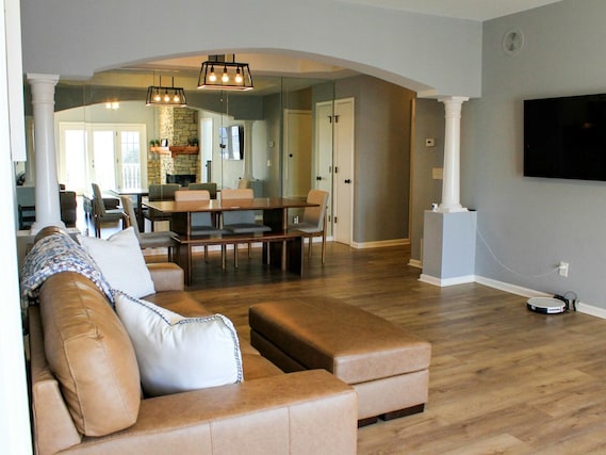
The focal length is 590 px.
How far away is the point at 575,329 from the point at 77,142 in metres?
7.08

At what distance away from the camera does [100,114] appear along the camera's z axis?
9.26m

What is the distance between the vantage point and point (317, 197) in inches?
296

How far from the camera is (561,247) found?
18.6ft

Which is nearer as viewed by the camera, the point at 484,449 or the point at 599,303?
the point at 484,449

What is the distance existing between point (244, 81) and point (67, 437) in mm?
5070

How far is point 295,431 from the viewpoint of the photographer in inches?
78.8

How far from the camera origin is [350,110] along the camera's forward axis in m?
9.04

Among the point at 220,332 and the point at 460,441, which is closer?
the point at 220,332

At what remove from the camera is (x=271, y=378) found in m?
2.21

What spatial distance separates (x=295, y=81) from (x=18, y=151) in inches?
285

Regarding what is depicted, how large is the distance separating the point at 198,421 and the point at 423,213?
19.0 feet

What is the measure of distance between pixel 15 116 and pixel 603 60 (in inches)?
192

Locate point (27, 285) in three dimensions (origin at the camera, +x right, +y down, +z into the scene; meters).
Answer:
(-1.08, 0.22, 2.30)

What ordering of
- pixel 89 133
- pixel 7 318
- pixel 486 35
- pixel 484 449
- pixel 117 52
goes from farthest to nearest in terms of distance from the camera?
pixel 89 133
pixel 486 35
pixel 117 52
pixel 484 449
pixel 7 318

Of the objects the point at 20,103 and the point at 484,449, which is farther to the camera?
the point at 484,449

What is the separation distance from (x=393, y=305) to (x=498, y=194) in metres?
1.79

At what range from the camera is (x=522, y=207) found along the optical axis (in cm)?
607

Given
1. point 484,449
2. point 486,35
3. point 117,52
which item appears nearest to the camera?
point 484,449

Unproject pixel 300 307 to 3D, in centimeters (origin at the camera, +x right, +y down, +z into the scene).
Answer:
(-1, 48, 359)

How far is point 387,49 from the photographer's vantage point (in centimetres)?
593

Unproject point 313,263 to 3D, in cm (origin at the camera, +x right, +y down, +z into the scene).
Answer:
(14, 47, 772)

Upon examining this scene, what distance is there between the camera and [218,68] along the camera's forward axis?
623 cm
